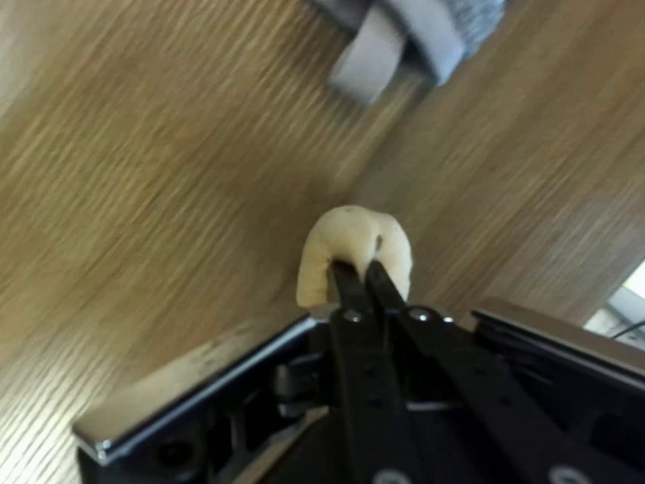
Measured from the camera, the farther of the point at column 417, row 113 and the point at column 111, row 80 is the point at column 417, row 113.
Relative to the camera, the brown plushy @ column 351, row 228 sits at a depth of 7 inches.
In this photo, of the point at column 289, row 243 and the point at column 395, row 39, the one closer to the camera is the point at column 395, row 39.
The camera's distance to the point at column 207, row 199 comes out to 7 inches.
